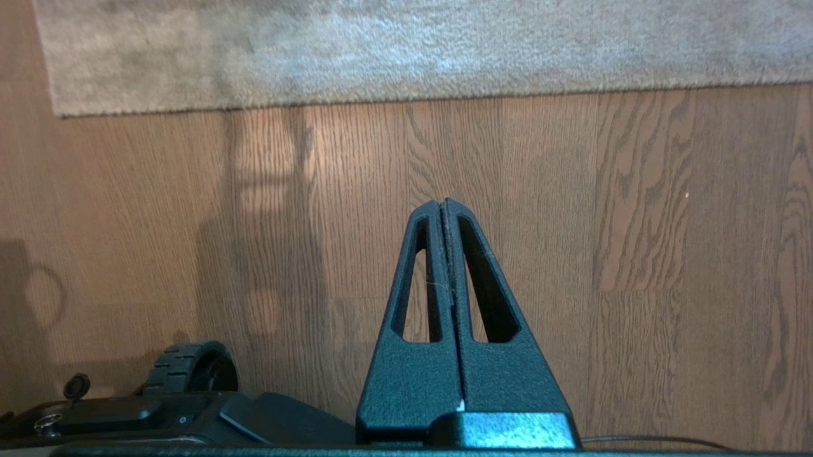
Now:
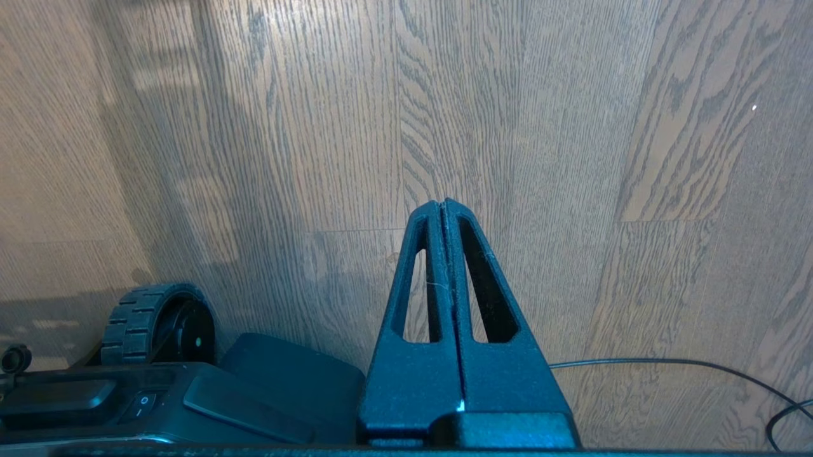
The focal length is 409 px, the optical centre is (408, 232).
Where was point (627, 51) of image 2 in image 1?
[579, 153]
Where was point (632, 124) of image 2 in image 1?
[593, 208]
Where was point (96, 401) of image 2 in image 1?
[145, 414]
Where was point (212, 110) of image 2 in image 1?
[266, 196]
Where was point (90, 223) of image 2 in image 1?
[150, 287]
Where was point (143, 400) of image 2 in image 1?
[182, 419]
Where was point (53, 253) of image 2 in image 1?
[112, 315]
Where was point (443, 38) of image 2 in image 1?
[442, 145]
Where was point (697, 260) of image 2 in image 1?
[674, 328]
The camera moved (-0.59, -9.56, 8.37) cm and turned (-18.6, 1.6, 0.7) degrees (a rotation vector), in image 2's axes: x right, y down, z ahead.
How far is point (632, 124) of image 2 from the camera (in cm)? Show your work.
In image 1: (593, 208)
Lens distortion: small
With the camera's turn undone = (593, 208) rotated by (18.6, -1.6, -0.7) degrees = (592, 66)
Shift in y = 66 - 124 = -58 px
Pixels from centre = 66 - 232 = -166 px
Depth = (focal length × move down - pixels from centre × move ahead) / shift = (409 × (-9.56) - (-166) × 8.37) / (-58) = (-3910.04 - (-1389.42)) / (-58) = -2520.62 / (-58) = 43.5 cm
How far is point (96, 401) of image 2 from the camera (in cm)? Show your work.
In image 1: (145, 414)
Lens distortion: small
With the camera's turn undone = (145, 414) rotated by (18.6, -1.6, -0.7) degrees = (153, 275)
Shift in y = 275 - 401 = -126 px
Pixels from centre = 275 - 232 = 43 px
Depth = (focal length × move down - pixels from centre × move ahead) / shift = (409 × (-9.56) - 43 × 8.37) / (-126) = (-3910.04 - 359.91) / (-126) = -4269.95 / (-126) = 33.9 cm
